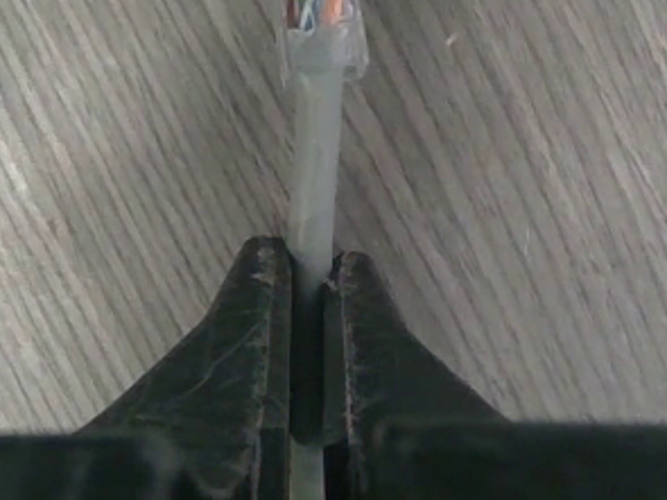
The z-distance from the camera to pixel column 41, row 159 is 14.4 cm.
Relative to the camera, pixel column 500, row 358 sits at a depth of 16.0 cm.
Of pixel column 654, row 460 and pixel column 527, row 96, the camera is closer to pixel column 654, row 460.
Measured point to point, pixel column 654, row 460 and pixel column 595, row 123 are 12.8 cm apart.
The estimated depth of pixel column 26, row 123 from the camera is 14.3 cm.
